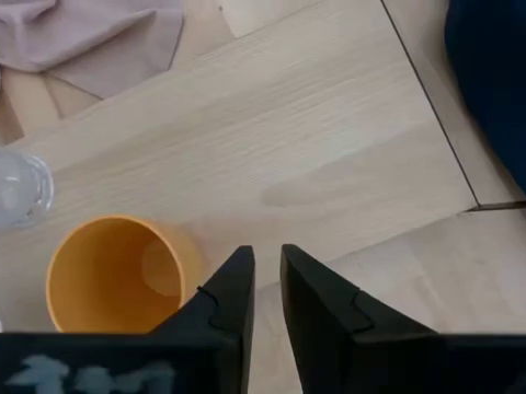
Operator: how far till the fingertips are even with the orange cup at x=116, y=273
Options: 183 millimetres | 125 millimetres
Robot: 125 millimetres
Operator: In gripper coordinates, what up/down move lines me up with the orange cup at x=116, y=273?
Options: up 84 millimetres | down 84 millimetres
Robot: down 84 millimetres
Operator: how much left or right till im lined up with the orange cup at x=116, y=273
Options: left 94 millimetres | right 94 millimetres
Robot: left 94 millimetres
